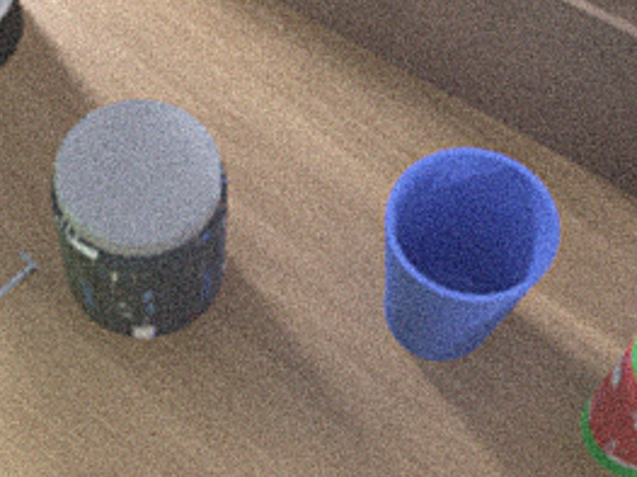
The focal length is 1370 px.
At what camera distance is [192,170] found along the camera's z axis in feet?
2.100

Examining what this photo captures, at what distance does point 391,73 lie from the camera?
80.5 cm

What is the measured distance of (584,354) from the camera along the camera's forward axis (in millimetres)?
734

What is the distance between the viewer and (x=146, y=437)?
2.274ft

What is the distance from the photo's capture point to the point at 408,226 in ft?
2.288

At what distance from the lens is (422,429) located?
708 mm

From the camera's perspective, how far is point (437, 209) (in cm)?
70.0
